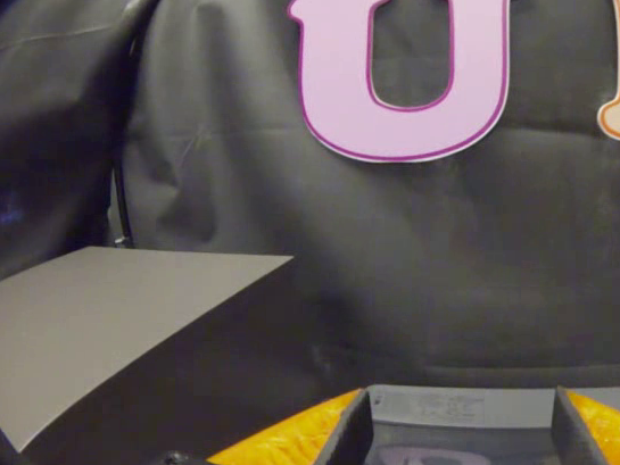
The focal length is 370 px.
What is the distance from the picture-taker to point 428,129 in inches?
8.53

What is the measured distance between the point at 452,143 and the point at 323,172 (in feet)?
0.31

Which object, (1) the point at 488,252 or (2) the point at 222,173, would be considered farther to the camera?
(2) the point at 222,173

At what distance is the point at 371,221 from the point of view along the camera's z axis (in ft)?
0.85

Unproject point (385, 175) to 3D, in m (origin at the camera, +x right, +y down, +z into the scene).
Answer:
(0.049, -0.044, 0.245)

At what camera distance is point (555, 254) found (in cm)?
20.6

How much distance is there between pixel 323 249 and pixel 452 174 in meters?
0.12

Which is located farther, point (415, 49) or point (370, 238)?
point (370, 238)

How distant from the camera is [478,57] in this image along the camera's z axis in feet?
0.61

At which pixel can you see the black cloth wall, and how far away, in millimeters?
[512, 275], 224 millimeters

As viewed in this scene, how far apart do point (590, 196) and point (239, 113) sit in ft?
0.89

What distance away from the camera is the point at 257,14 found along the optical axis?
257mm

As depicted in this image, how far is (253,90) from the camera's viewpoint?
0.912ft

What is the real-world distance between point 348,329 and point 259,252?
102 mm

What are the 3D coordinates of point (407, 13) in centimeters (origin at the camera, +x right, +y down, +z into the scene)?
(4.5, -16.7, 20.3)

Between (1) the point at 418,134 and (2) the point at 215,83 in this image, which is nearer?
(1) the point at 418,134

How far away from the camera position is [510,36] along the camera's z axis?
0.18m

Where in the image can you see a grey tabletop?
(91, 326)

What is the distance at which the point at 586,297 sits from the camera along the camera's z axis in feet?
0.67
